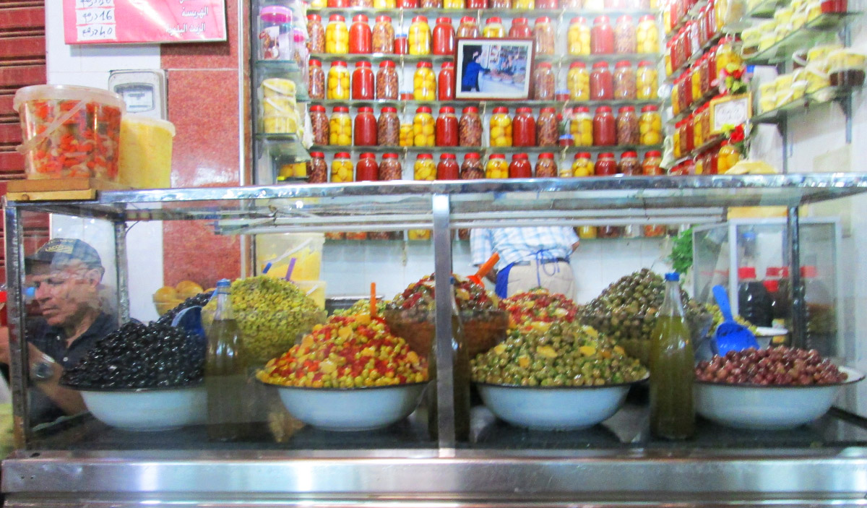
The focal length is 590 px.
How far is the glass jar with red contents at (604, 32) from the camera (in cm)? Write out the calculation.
Edge pixels: (602, 15), (602, 54)
Real size ≈ 30.1 cm
Size in the image = 54 - 15 = 39 px
Depth = focal length × real size / size in the image = 590 × 30.1 / 39 = 455.4 cm
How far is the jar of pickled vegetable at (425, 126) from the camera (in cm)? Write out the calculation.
Edge pixels: (424, 105), (424, 146)
Real size ≈ 31.2 cm
Size in the image = 146 - 105 = 41 px
Depth = focal length × real size / size in the image = 590 × 31.2 / 41 = 449.0 cm
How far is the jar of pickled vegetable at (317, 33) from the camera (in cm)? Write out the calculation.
Edge pixels: (315, 13), (316, 53)
Real size ≈ 29.6 cm
Size in the image = √((316 - 315)² + (53 - 13)²) = 40 px
Depth = focal length × real size / size in the image = 590 × 29.6 / 40 = 436.6 cm
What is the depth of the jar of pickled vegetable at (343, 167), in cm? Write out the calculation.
Edge pixels: (341, 151), (341, 182)
Real size ≈ 23.6 cm
Size in the image = 182 - 151 = 31 px
Depth = focal length × real size / size in the image = 590 × 23.6 / 31 = 449.2 cm
